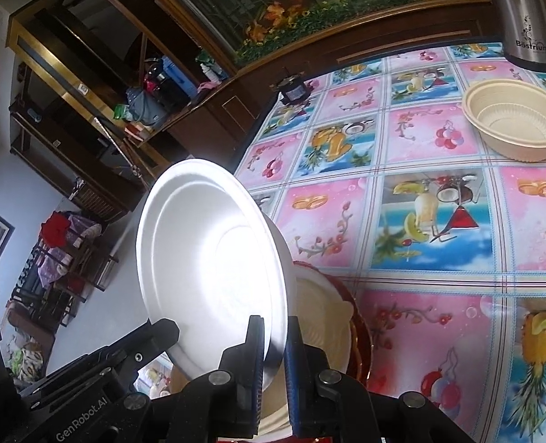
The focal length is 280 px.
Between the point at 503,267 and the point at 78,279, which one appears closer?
the point at 503,267

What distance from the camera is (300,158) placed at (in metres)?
0.449

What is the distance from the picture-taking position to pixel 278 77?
135.4 cm

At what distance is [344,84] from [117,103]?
1.970 m

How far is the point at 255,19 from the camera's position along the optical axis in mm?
1159

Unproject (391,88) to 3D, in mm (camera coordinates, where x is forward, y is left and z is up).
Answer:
(436, -215, 252)

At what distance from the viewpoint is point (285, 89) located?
58.2cm

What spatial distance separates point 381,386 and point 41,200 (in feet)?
17.024

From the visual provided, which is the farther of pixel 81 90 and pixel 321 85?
pixel 81 90

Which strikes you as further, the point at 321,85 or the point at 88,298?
the point at 88,298

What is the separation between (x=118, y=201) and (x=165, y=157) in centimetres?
183.9

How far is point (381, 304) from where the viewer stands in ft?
0.752

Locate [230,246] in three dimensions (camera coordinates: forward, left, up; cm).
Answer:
(17.4, 2.7, -1.6)

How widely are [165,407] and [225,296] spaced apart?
0.375ft

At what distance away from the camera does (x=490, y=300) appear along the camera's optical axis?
16.9cm

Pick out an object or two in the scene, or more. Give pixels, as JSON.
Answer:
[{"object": "cream ribbed bowl", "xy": [517, 120]}, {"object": "stainless steel flask", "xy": [521, 2]}]

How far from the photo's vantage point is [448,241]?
0.225 metres

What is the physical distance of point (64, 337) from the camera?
2771 millimetres
